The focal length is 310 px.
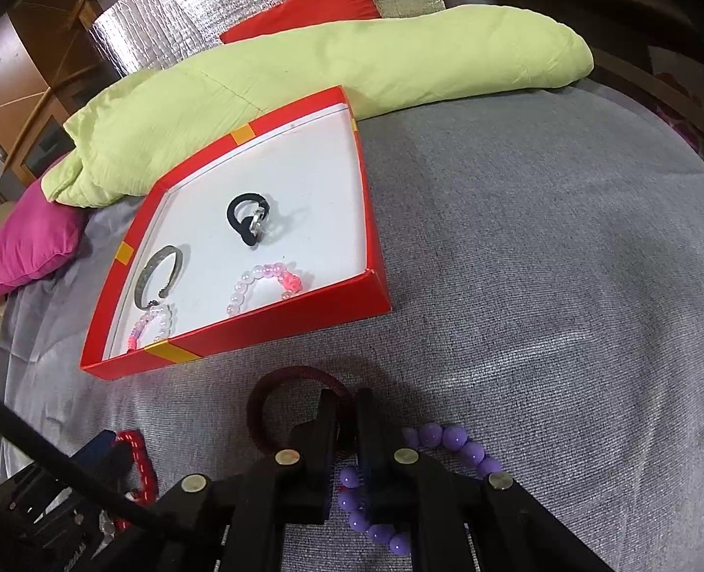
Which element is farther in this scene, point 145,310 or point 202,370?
point 145,310

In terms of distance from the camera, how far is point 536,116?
22.6 cm

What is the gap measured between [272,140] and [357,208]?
0.604 ft

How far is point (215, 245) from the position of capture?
21.7 cm

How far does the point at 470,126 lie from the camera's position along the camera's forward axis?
0.234 meters

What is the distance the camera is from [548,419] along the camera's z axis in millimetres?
92

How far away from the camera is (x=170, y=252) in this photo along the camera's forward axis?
0.243 m

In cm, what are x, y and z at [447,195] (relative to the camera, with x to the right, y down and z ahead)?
(6.1, -5.9, 18.3)

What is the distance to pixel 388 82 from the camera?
263mm

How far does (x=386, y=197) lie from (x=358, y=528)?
0.611 ft

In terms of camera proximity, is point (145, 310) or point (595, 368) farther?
point (145, 310)

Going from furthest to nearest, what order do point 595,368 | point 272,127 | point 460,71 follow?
point 272,127 > point 460,71 > point 595,368

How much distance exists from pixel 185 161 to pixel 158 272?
16.9cm

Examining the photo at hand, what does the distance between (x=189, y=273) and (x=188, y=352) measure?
0.081 meters

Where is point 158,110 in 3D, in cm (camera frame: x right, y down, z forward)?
(-23.6, -22.8, 27.6)

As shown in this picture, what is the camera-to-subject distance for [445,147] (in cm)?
21.9

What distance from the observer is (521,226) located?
0.499ft
